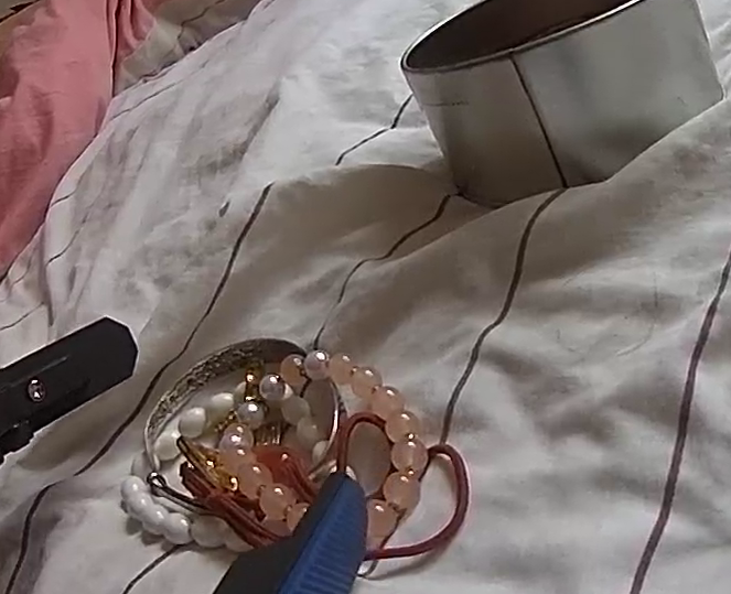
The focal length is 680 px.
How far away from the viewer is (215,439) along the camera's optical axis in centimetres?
19.1

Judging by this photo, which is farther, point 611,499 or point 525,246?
point 525,246

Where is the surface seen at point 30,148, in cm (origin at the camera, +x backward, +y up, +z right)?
(-45.0, 10.6, -25.4)

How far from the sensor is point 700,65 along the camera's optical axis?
17.7cm

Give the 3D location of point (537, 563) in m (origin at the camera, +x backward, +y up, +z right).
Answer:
(-0.115, -0.049, 0.030)

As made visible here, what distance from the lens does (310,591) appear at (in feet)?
0.32

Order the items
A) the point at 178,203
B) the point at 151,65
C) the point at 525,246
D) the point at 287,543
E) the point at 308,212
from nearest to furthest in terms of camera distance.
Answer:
the point at 287,543, the point at 525,246, the point at 308,212, the point at 178,203, the point at 151,65

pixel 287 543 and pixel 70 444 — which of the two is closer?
pixel 287 543

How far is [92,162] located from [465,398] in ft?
1.34

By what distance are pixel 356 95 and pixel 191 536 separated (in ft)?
0.69

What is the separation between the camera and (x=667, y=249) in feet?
0.49

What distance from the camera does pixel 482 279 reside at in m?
0.17

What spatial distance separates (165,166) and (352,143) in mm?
146

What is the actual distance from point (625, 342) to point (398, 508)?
0.06m

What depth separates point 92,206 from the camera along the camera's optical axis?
16.06 inches

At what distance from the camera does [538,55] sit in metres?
0.17

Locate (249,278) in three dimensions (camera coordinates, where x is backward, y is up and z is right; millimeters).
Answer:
(-220, 6, -38)

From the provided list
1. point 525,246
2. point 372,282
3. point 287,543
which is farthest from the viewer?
point 372,282

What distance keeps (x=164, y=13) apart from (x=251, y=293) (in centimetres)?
51.5

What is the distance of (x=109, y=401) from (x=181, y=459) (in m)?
0.03

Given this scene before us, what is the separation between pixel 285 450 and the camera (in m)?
0.17

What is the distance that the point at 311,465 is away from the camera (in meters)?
0.16

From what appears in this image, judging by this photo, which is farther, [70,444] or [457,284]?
[70,444]
